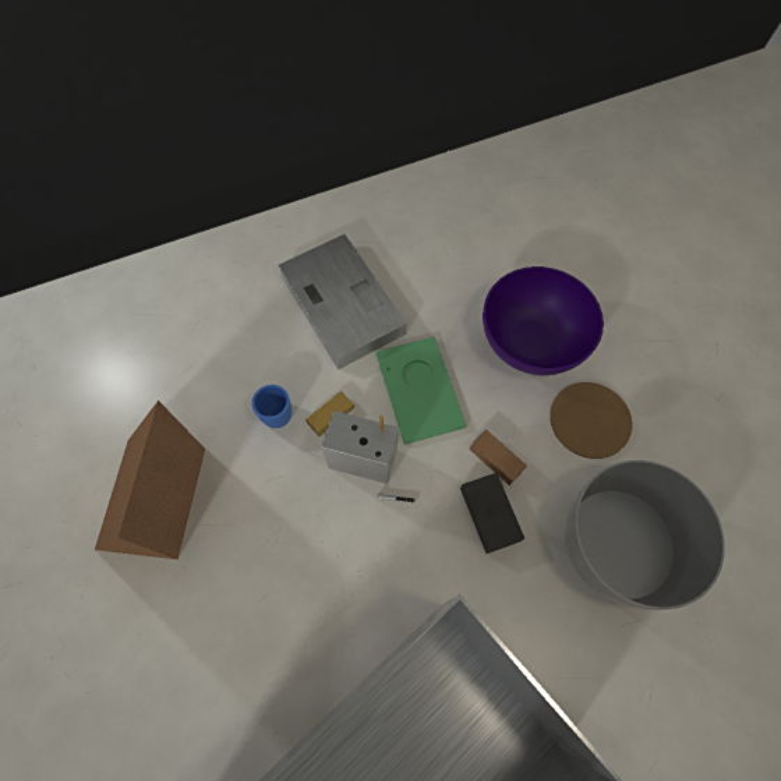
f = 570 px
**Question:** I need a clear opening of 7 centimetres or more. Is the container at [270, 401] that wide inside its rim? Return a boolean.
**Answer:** False

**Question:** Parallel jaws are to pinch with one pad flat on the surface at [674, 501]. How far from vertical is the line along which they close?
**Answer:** 80°

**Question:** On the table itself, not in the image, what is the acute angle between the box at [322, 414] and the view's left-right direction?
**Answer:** 42°

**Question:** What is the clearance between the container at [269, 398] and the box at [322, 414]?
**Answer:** 2 centimetres

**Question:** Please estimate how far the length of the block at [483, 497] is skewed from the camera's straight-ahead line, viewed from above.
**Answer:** 20°

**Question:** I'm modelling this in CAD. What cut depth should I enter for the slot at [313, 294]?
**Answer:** 2 centimetres

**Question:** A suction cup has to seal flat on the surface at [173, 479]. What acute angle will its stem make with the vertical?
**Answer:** 90°

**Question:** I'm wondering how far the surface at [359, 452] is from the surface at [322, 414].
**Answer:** 10 centimetres

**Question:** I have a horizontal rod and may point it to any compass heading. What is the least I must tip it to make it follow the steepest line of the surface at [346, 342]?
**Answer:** 0°

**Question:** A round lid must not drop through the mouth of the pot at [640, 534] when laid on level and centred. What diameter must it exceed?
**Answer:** 14 centimetres

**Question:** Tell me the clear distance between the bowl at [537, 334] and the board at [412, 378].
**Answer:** 6 centimetres

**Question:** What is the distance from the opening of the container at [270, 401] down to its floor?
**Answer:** 4 centimetres

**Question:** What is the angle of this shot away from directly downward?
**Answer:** 23°

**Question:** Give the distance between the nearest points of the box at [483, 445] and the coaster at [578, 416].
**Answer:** 6 centimetres

